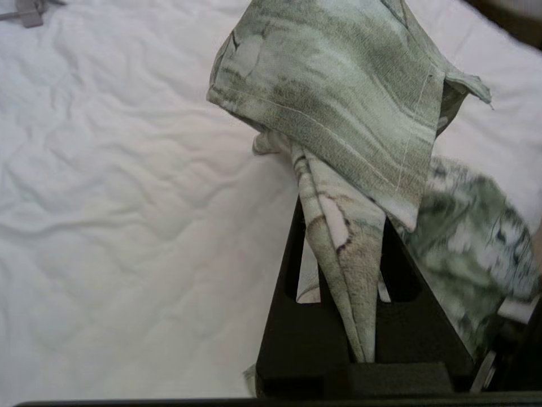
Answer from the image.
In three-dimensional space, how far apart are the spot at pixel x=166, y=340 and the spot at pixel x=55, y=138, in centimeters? 34.5 cm.
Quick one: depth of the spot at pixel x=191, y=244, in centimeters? 51.8 cm.
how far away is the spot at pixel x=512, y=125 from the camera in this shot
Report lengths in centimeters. 55.9 cm.
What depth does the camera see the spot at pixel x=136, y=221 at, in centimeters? 53.1 cm.
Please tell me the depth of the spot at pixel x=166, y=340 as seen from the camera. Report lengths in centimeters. 48.3 cm.
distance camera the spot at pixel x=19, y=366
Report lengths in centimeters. 47.5 cm.
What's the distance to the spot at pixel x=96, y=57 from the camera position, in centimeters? 62.2 cm.
